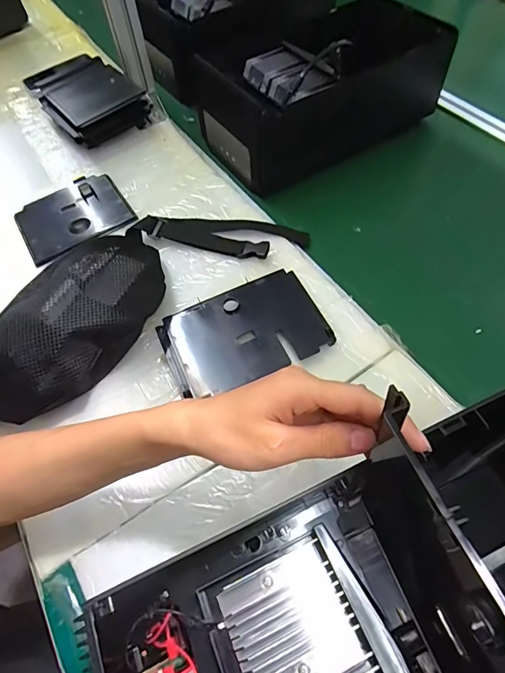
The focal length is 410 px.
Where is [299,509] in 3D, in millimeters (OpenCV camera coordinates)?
(34, 125, 297)

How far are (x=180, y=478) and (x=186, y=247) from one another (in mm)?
310

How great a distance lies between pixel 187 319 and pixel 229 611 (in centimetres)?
30.5

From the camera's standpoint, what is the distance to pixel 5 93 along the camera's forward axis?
830mm

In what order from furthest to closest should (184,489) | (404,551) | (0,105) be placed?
(0,105), (184,489), (404,551)

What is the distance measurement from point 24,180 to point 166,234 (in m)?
0.30

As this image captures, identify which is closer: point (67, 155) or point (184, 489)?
point (184, 489)

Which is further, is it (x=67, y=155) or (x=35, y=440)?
(x=67, y=155)

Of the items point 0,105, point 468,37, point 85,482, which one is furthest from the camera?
point 468,37

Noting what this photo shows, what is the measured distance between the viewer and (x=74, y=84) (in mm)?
731

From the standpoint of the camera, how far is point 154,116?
0.74 meters

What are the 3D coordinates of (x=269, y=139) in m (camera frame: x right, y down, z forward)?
(0.023, -0.261, 0.543)

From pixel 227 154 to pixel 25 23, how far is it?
73.0 cm

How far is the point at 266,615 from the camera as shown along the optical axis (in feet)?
0.87

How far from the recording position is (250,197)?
23.65 inches

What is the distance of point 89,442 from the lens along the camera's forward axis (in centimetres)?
29.2

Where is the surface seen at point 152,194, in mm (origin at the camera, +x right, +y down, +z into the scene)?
(-154, -218, 628)

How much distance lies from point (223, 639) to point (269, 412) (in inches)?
6.11

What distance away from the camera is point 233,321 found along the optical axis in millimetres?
486

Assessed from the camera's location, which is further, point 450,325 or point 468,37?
point 468,37

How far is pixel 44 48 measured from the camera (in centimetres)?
91.1

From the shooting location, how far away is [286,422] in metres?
0.24

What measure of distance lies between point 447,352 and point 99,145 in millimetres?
657
